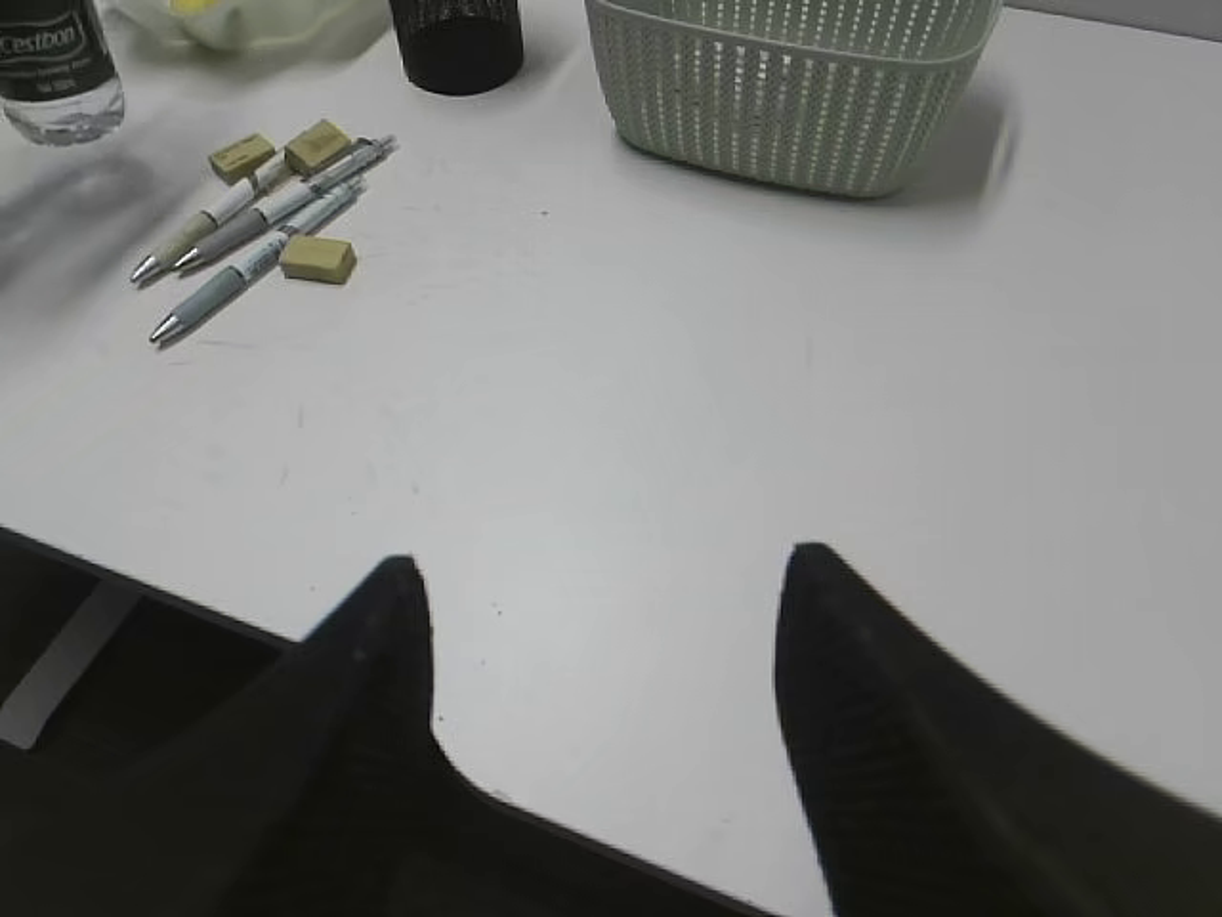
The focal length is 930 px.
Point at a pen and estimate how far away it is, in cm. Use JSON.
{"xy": [239, 276], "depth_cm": 48.6}
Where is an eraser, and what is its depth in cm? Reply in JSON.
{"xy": [312, 258], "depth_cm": 48.4}
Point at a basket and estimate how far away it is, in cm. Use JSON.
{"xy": [825, 96], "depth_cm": 45.7}
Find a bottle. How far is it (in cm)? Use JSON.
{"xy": [62, 90], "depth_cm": 48.9}
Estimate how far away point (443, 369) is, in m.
0.450
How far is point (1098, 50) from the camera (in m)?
0.589
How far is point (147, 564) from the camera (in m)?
0.393
